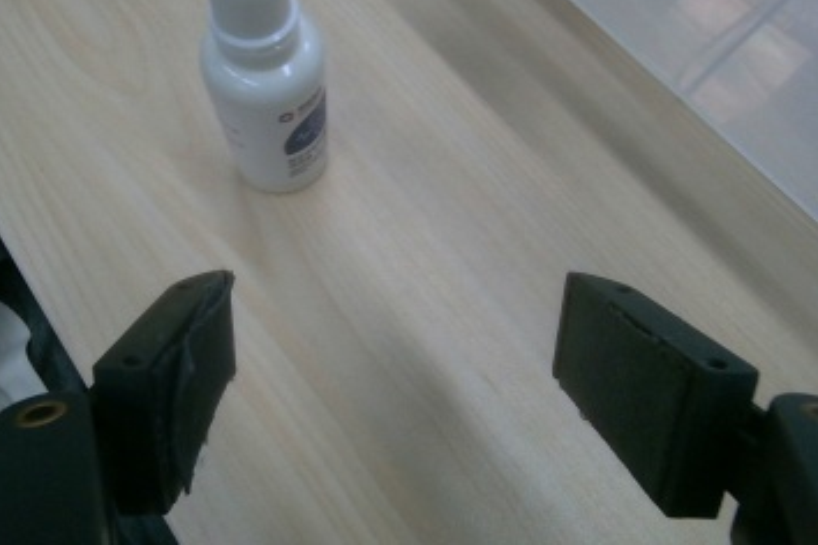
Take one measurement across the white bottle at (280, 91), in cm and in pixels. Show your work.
Actual size: about 2.8 cm
Endpoints: (209, 91), (324, 91)
Size in the image = 324 - 209 = 115 px
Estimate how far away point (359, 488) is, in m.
0.140
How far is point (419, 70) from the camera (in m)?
0.180
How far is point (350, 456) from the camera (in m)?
0.142
